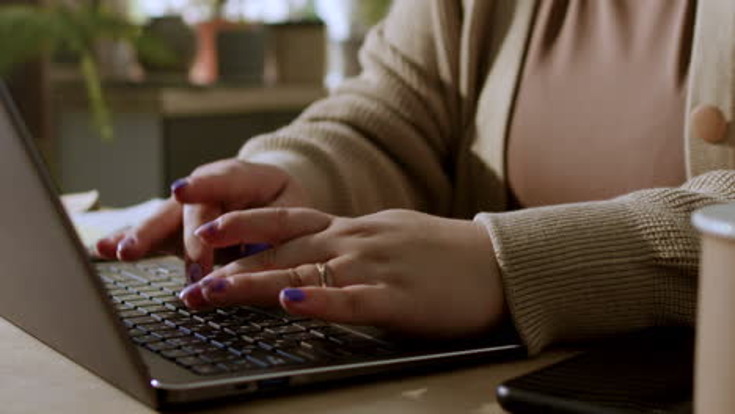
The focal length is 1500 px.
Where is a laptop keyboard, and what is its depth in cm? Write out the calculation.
Pixel: (223, 328)
Endpoints: (110, 297), (390, 353)
Size in the image = sqrt((390 - 110)^2 + (353 - 297)^2) = 286 px
Real size ≈ 18.0 cm
Distance = focal length * real size / size in the image = 1500 * 18.0 / 286 = 94.4 cm
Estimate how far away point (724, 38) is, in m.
1.252
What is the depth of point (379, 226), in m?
1.009
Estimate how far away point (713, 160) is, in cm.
127.0
